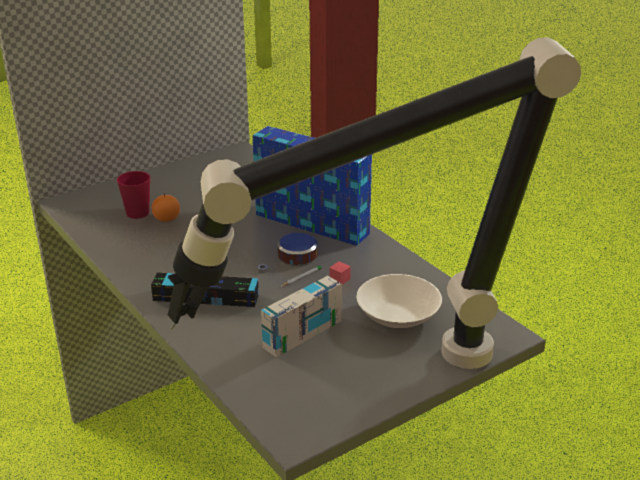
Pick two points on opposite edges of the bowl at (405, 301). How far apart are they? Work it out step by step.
Physical size ≈ 16.1 cm
Edge pixels: (357, 301), (441, 301)
Apparent size = 441 − 357 = 84 px
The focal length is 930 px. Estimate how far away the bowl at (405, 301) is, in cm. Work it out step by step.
Depth = focal length × physical size / apparent size = 930 × 16.1 / 84 = 178.3 cm
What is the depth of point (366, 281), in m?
1.830
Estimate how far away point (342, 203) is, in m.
1.992
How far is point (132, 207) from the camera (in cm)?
211.5
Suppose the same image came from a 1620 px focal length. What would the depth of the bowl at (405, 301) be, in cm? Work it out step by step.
Depth = focal length × physical size / apparent size = 1620 × 16.1 / 84 = 310.5 cm
